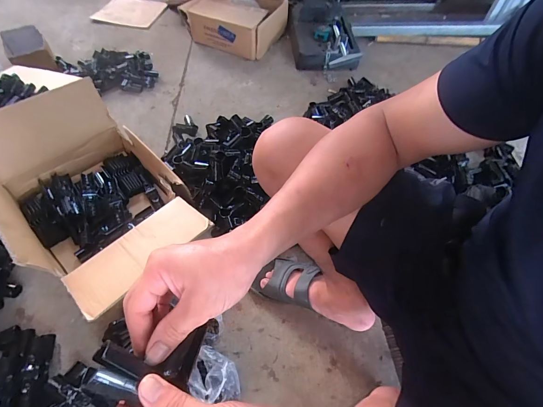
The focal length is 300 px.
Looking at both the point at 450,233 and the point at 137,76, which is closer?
the point at 450,233

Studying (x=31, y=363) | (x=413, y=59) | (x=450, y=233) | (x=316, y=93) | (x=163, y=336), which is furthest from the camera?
(x=413, y=59)

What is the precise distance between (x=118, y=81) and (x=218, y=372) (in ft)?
3.648

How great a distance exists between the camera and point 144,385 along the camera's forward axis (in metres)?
0.227

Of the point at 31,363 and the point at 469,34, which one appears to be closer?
the point at 31,363

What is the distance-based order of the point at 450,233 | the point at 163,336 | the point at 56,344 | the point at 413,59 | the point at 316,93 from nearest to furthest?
the point at 163,336 → the point at 450,233 → the point at 56,344 → the point at 316,93 → the point at 413,59

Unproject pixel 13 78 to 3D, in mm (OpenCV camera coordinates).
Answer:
(-828, -402, 909)

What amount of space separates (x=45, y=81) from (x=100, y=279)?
2.701 feet

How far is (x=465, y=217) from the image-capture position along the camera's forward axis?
45.1cm

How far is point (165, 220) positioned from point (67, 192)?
290mm

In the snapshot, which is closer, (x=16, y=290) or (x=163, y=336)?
(x=163, y=336)

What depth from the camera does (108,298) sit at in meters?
0.558

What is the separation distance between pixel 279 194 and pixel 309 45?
1136mm

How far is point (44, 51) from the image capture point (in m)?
1.167

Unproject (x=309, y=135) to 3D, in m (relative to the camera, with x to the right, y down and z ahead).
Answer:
(0.050, -0.093, 0.420)

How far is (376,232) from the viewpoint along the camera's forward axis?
479mm

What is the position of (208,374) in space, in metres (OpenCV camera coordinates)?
(-0.126, 0.340, 0.596)

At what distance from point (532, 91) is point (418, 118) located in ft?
0.310

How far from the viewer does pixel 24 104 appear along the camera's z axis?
2.172 feet

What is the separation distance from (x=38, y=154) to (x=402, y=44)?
1.553 metres

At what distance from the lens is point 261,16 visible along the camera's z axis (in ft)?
3.930

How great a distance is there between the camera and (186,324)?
25.0 cm

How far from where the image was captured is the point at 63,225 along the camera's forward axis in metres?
0.706
